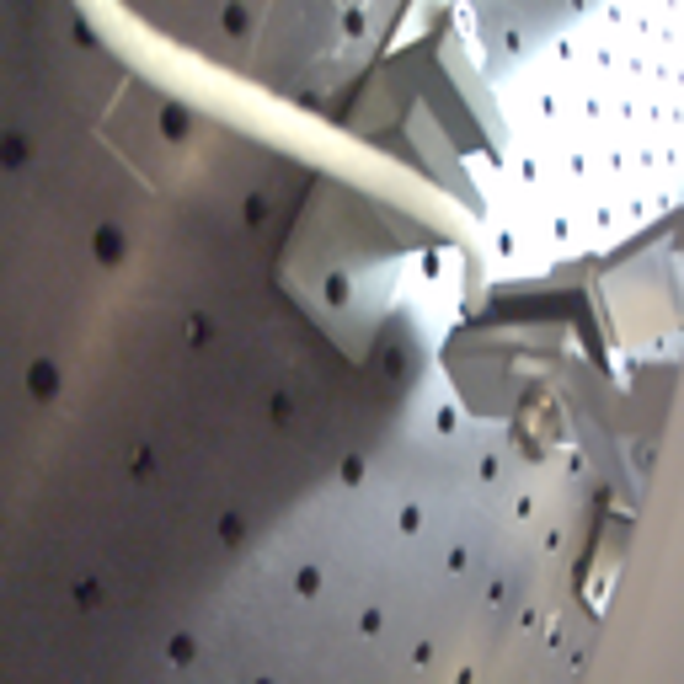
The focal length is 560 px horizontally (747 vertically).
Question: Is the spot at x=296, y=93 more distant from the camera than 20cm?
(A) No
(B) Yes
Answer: A

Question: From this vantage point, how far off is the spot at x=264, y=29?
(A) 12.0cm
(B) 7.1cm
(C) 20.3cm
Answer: A

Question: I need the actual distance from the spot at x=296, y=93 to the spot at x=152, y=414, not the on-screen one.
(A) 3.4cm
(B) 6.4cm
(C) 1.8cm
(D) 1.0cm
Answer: B

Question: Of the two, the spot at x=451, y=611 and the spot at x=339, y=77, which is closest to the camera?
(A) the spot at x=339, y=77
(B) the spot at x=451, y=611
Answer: A

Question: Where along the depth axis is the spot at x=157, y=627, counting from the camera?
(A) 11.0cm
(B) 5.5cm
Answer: A

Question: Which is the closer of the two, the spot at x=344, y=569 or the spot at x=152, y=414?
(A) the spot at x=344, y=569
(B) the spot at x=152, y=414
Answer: B

